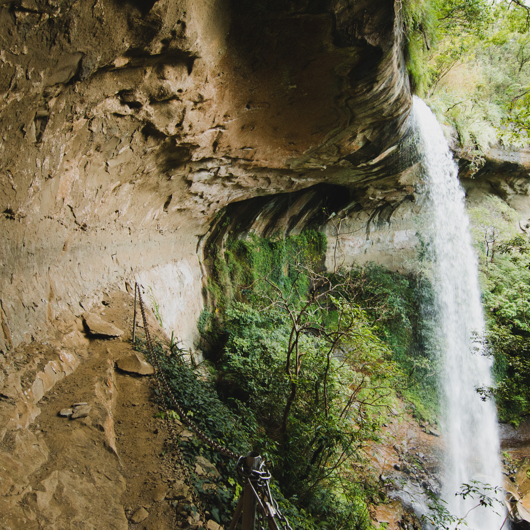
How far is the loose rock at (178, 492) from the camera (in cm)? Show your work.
Opposite edges: (166, 494), (188, 494)
True size: about 17.8 cm
Size in pixels = 188 - 166 = 22 px
Focal length: about 370 px
Depth = focal length * true size / size in pixels = 370 * 17.8 / 22 = 299.4 cm
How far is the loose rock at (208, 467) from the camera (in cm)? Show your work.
Opposite edges: (195, 457), (218, 477)
True size: about 27.7 cm
Size in pixels = sqrt((218 - 195)^2 + (477 - 457)^2) = 30 px
Depth = focal length * true size / size in pixels = 370 * 27.7 / 30 = 341.6 cm
